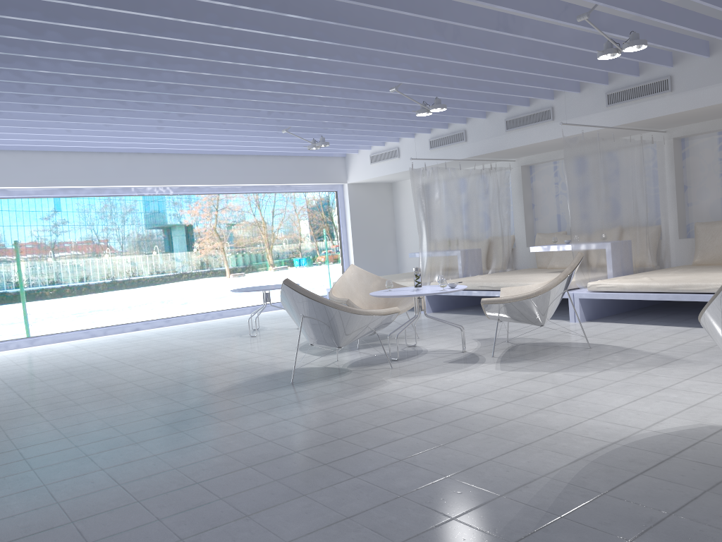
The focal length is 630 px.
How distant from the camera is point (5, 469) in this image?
3090mm

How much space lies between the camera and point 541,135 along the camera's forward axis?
7.54 m

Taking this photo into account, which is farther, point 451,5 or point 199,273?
point 199,273

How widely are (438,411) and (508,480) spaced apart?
105 cm

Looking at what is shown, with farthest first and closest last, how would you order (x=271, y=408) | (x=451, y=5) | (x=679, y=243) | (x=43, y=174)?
1. (x=43, y=174)
2. (x=679, y=243)
3. (x=451, y=5)
4. (x=271, y=408)

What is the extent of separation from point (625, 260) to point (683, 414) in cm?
403

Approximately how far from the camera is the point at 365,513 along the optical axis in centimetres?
225

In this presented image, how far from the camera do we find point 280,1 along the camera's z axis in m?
3.94

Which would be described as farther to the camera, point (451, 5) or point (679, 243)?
point (679, 243)

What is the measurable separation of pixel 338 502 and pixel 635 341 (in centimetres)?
350

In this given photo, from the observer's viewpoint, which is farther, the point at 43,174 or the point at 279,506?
the point at 43,174

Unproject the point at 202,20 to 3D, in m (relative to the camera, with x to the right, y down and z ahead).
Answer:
(-1.02, -1.60, 4.00)

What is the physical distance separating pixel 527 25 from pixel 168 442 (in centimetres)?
396

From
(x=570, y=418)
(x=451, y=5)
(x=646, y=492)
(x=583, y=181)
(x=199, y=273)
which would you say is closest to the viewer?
(x=646, y=492)

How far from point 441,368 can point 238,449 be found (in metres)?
1.92

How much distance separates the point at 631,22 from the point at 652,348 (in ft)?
8.70

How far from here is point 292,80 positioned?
5.62 meters

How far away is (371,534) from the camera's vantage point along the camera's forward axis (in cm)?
209

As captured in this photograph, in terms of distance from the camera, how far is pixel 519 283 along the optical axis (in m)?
6.76

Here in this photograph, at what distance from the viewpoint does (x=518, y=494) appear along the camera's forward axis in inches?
90.8

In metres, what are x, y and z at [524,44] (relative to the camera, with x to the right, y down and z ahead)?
(1.41, -1.95, 5.40)

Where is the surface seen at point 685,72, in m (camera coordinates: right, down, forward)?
(3.19, -1.95, 6.15)

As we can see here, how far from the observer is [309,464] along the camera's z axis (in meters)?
2.80
